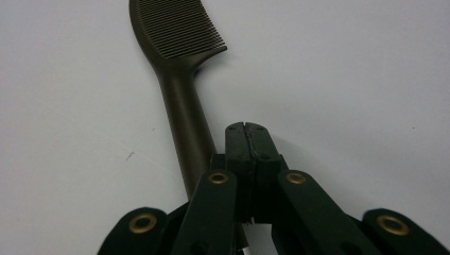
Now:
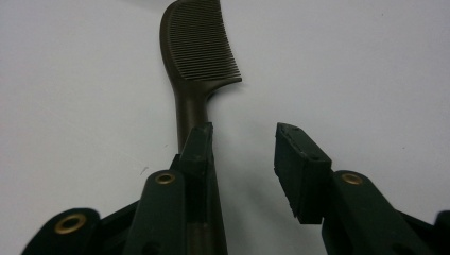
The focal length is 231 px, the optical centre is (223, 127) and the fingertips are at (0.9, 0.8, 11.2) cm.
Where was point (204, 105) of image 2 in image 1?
[191, 83]
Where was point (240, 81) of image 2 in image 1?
[225, 50]
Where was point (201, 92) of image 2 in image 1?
[185, 69]
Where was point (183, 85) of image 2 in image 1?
[165, 64]
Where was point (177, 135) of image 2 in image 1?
[168, 119]
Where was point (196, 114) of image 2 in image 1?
[185, 94]
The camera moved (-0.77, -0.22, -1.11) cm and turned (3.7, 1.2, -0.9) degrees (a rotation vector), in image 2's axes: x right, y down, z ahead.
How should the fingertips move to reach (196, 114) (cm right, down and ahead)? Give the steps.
In image 1: (185, 94)
Lens distortion: small
Without the rotation = (185, 94) rotated by (-3.7, -1.2, 0.9) degrees = (181, 108)
Shift in x = 181 − 196 = -15 px
Pixels from centre = 181 − 223 = -42 px
Depth = (focal length × move right − pixels from centre × move ahead) ÷ shift = (231 × (-0.77) − (-42) × (-1.11)) ÷ (-15) = (-177.87 − 46.62) ÷ (-15) = -224.49 ÷ (-15) = 15.0 cm
Right of the camera = (x − centre x) × depth ÷ focal length = (196 − 223) × 15.0 ÷ 231 = -1.8 cm
Down from the camera = (y − centre y) × depth ÷ focal length = (114 − 127) × 15.0 ÷ 231 = -0.8 cm
From the fingertips = (right, down, depth) − fingertips = (-1.8, -0.8, 15.0) − (0.9, 0.8, 11.2) = (-2.7, -1.6, 3.8) cm
Between the fingers? no
